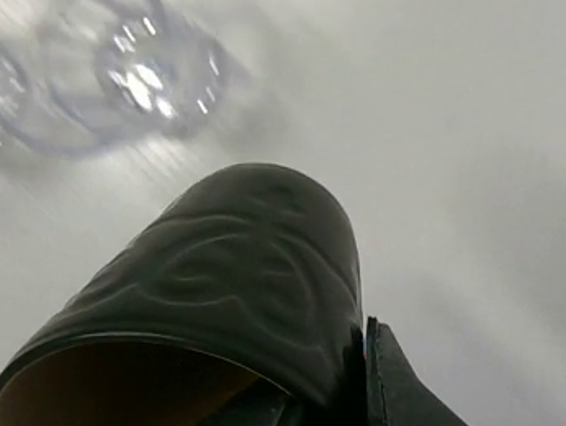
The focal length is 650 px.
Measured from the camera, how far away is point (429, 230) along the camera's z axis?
329 mm

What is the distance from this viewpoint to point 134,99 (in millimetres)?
352

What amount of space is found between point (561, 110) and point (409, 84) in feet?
0.25

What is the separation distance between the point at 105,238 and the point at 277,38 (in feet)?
0.47

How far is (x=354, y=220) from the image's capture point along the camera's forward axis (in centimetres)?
33.7

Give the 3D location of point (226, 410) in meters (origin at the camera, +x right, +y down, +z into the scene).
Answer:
(-0.008, 0.028, 0.093)

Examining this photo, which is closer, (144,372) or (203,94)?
(144,372)

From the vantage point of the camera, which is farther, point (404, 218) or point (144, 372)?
point (404, 218)

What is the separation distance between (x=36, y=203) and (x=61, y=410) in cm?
26.6

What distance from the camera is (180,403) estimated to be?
0.14m

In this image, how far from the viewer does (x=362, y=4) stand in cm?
32.2

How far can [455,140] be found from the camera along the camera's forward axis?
321mm

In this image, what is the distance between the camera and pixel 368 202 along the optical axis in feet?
1.09

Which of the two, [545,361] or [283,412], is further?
[545,361]

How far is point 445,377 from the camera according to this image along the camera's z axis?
338 mm

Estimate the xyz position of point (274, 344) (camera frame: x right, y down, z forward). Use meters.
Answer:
(-0.001, 0.021, 0.103)

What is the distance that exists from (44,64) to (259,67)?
0.11m

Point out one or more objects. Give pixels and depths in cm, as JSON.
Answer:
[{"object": "brown mug", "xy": [226, 277], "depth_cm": 11.5}]
